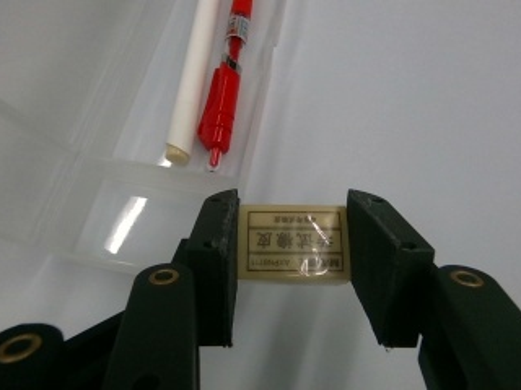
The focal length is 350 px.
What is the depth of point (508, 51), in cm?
19.5
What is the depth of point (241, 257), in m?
0.10
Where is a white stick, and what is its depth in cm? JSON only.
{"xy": [184, 117], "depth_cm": 16.8}
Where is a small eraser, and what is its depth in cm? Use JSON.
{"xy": [292, 236], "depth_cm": 9.6}
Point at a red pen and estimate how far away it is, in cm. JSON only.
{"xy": [215, 127], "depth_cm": 16.7}
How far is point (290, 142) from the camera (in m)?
0.17
